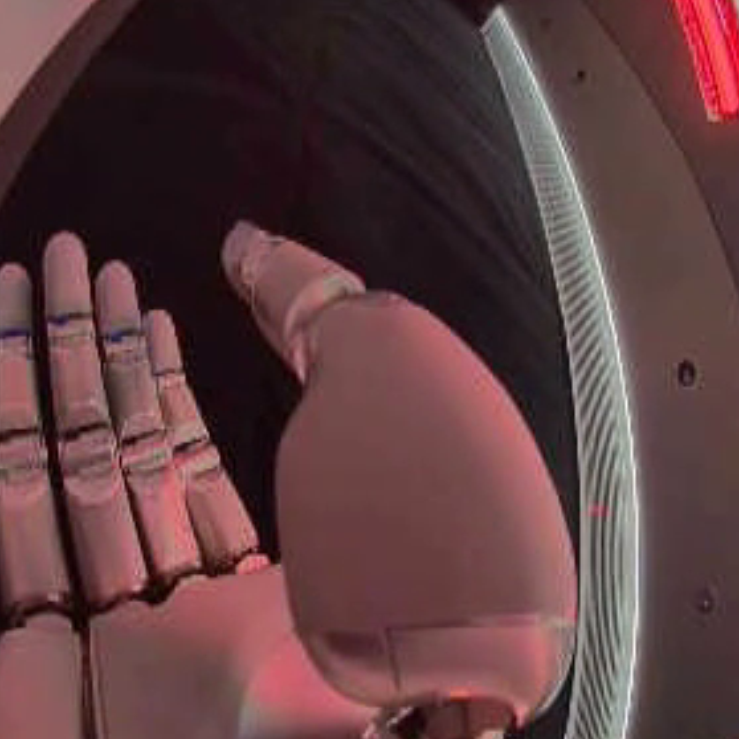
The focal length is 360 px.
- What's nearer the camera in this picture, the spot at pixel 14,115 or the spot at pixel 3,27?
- the spot at pixel 3,27
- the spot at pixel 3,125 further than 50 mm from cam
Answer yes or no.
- yes
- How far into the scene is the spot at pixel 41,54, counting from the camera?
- about 120 mm
